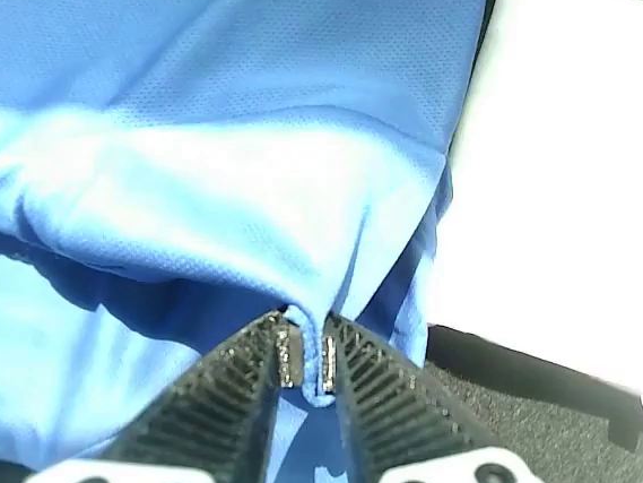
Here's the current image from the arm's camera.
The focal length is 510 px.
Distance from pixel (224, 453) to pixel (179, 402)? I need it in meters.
0.015 m

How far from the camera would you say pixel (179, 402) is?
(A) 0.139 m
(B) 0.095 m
(B) 0.095 m

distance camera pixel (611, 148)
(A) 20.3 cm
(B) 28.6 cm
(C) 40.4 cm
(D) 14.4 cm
(A) 20.3 cm

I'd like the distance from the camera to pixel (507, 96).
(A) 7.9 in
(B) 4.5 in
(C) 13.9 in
(A) 7.9 in

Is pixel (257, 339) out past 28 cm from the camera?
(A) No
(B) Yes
(A) No

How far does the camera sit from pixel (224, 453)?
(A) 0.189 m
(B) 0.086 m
(B) 0.086 m

